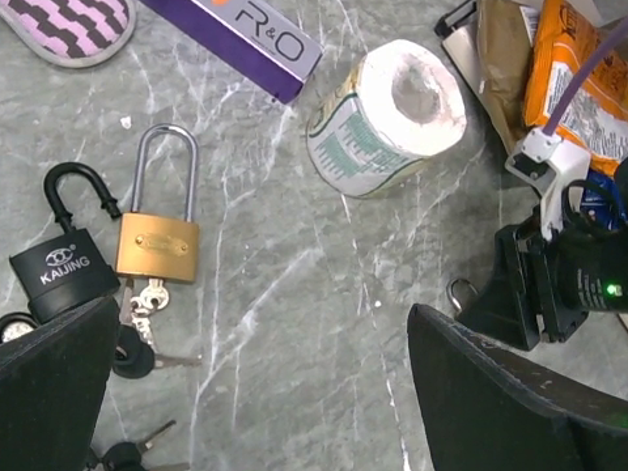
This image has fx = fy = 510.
Do you see a purple box anywhere? Yes or no?
Yes.
Find the long-shackle brass padlock. Give the pixel, then the depth in m.
[160, 246], 0.363 metres
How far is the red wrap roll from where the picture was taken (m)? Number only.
Not found.
what is distance of the spot at [141, 397] to the camera
In m, please. Number only.
0.346
The paper roll near [389, 119] is how far from the spot at [564, 280] (m)? Number only.
0.178
Now find how far the spot at [355, 437] is from the spot at [431, 98]. In m, please. Number only.
0.278
